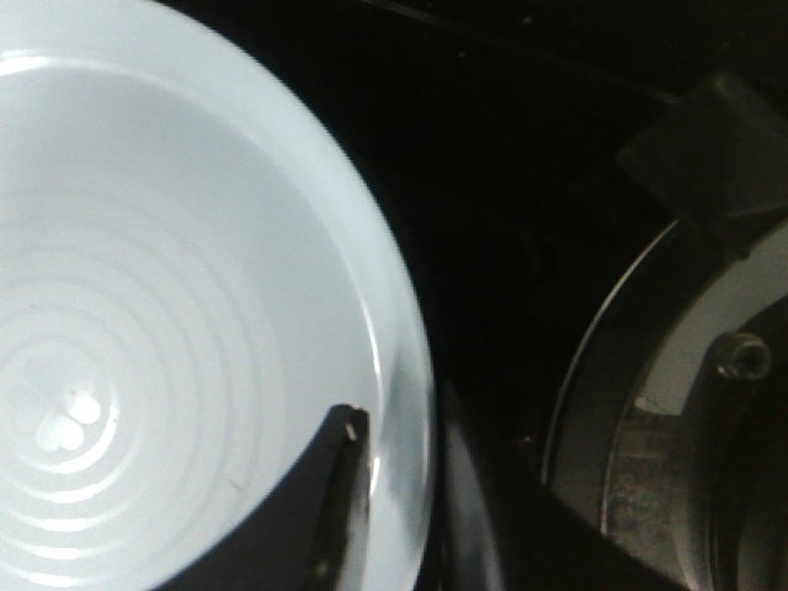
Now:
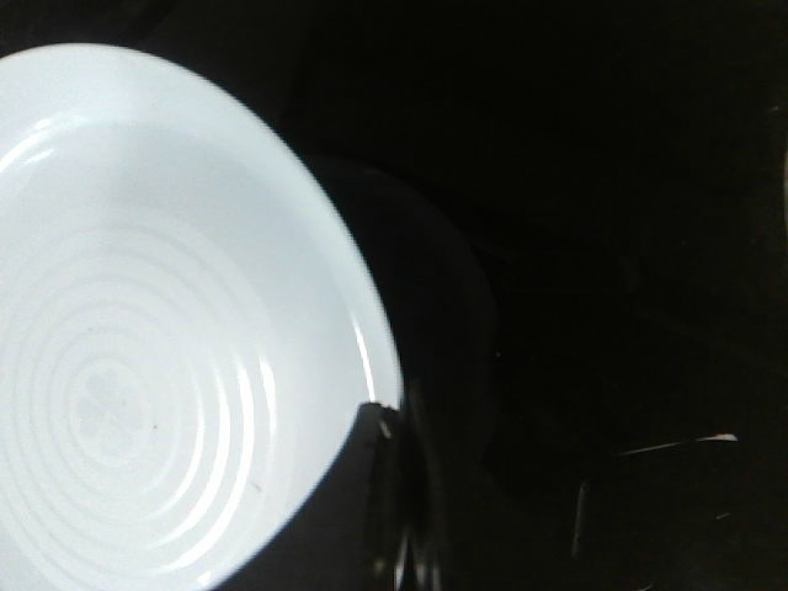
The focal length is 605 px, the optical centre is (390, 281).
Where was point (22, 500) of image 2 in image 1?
out of view
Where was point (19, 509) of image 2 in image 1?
out of view
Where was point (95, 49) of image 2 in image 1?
out of view
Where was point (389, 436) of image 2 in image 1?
on the gripper
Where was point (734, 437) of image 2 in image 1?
out of view
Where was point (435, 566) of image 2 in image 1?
on the gripper
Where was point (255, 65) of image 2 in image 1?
out of view
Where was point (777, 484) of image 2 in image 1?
out of view
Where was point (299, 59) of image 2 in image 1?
out of view
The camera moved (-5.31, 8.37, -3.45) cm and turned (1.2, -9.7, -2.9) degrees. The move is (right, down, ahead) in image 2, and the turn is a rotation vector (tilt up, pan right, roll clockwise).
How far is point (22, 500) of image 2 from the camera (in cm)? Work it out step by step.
In image 1: out of view, so can't triangulate
Depth ≈ 15.2 cm
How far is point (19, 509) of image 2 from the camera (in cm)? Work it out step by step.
In image 1: out of view, so can't triangulate
Depth ≈ 15.3 cm
